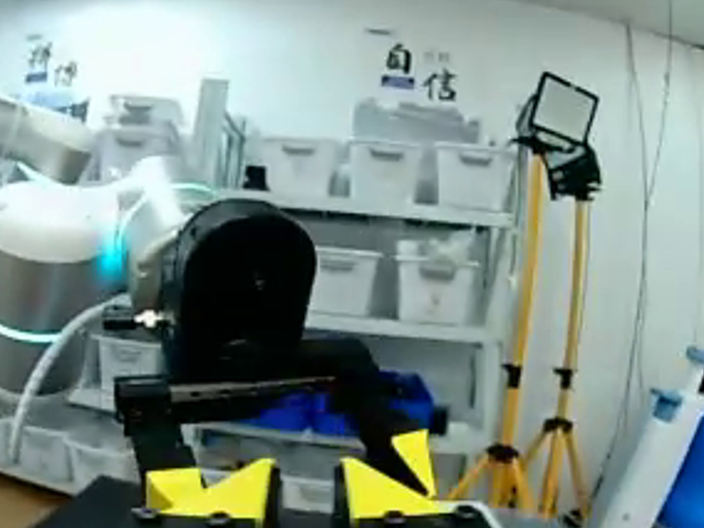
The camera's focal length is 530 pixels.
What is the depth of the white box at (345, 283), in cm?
192.7
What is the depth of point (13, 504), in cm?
181.8
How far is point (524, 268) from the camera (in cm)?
170.7
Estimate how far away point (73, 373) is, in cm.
39.5
